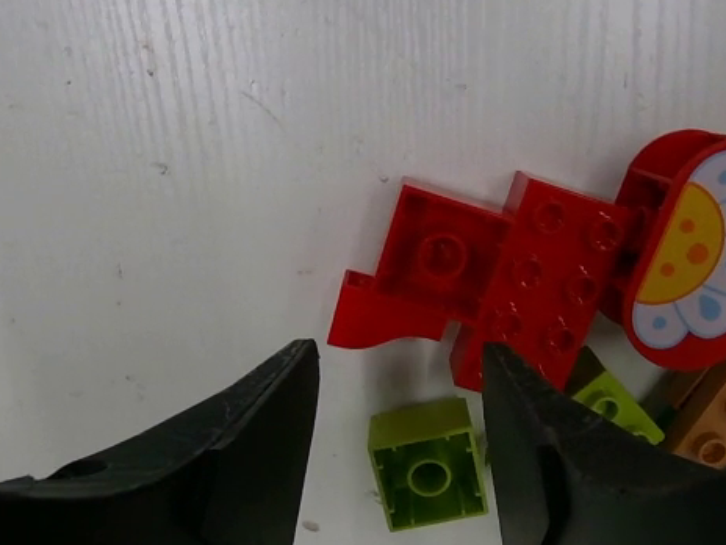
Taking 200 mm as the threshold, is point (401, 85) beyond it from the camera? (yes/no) no
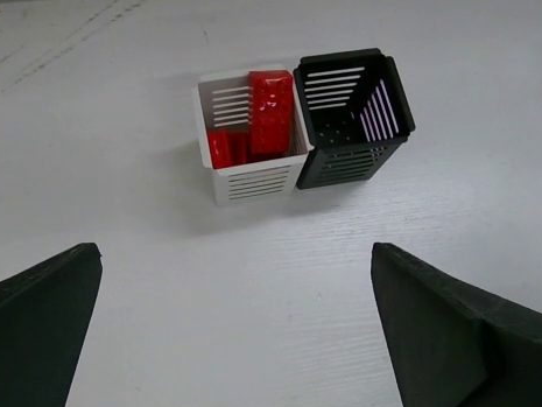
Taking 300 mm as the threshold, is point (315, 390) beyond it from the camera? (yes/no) yes
